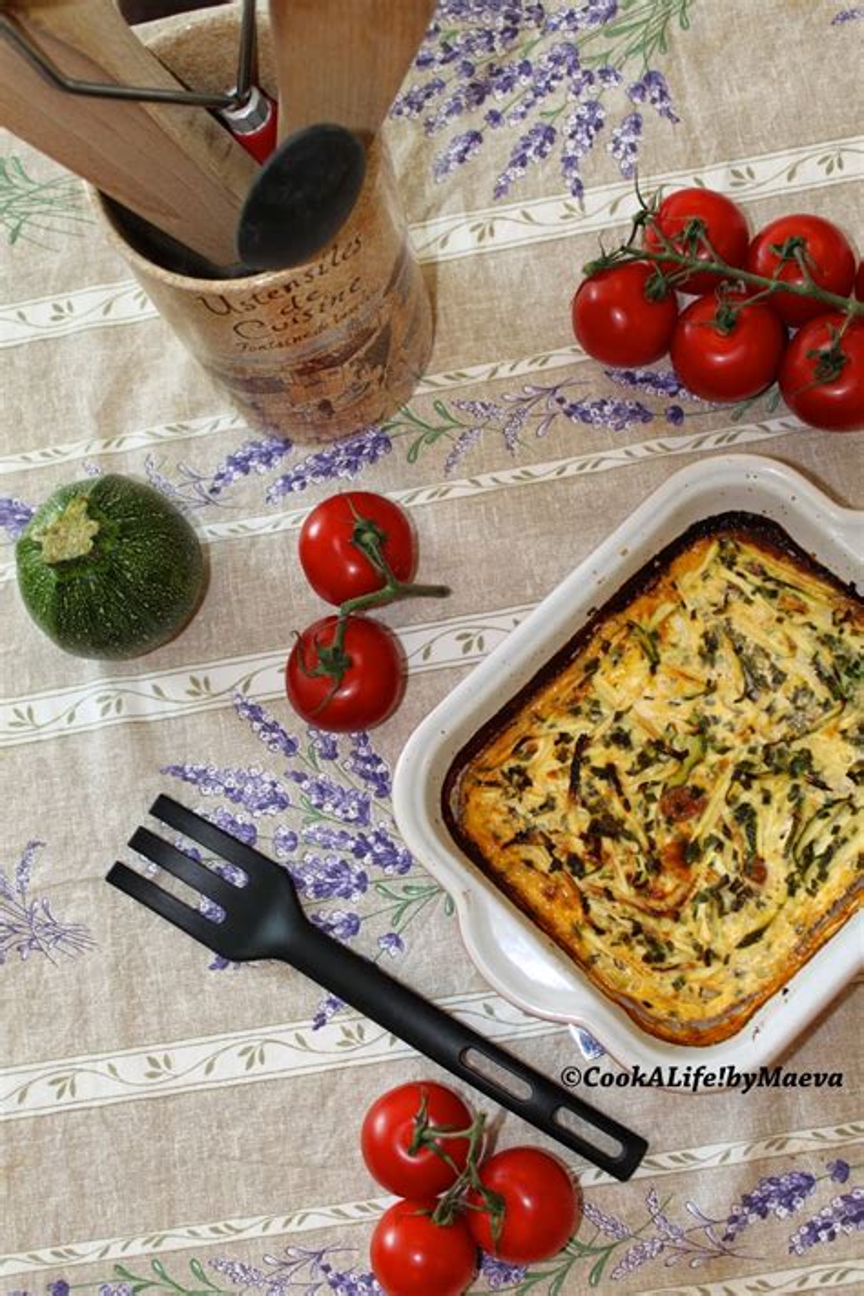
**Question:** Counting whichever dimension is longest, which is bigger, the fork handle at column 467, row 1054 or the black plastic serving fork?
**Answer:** The black plastic serving fork.

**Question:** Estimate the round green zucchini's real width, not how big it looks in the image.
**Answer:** Approx. 8.8 centimeters.

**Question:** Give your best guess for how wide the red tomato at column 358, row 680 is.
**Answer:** Approx. 5.6 centimeters.

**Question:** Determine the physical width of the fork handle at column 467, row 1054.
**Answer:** Approx. 2.1 centimeters.

